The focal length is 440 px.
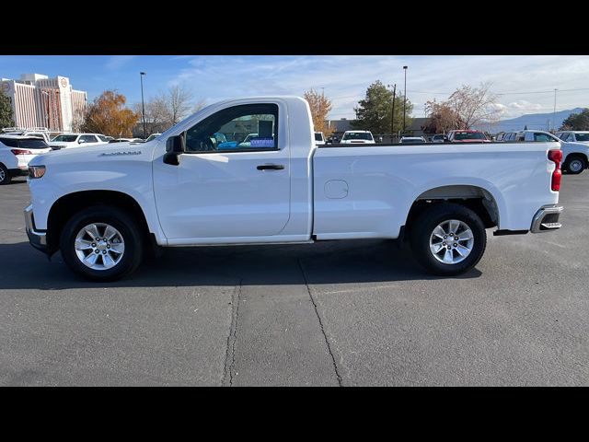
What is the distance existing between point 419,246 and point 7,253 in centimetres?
587

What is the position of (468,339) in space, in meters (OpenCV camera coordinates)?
(1.48, 1.00, 3.74)

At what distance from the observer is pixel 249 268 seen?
579 centimetres

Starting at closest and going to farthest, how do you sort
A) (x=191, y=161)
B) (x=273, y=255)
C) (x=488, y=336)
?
(x=488, y=336)
(x=191, y=161)
(x=273, y=255)

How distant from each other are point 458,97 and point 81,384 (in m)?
60.0

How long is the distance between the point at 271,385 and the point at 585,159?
67.7ft

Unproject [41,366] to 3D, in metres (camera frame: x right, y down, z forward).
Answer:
(-1.92, 1.10, 3.35)

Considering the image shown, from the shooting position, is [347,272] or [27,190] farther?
[27,190]

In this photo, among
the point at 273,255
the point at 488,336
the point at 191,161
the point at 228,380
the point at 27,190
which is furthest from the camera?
the point at 27,190

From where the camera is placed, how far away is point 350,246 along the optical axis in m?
6.93

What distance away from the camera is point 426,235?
5281mm

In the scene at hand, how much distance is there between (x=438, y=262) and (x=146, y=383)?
3608mm

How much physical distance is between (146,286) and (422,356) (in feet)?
10.5

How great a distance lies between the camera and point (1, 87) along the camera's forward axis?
75375mm

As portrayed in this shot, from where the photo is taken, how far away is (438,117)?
57.7 meters

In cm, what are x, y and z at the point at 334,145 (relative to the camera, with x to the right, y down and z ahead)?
(52, -97, 571)

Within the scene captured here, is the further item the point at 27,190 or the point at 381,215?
the point at 27,190

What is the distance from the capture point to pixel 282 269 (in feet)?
18.8

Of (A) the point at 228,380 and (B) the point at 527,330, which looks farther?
(B) the point at 527,330

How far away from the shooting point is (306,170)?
505cm

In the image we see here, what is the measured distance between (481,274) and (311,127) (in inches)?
109

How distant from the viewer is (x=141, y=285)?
5.14m

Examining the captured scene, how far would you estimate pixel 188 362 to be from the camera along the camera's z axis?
3412 millimetres
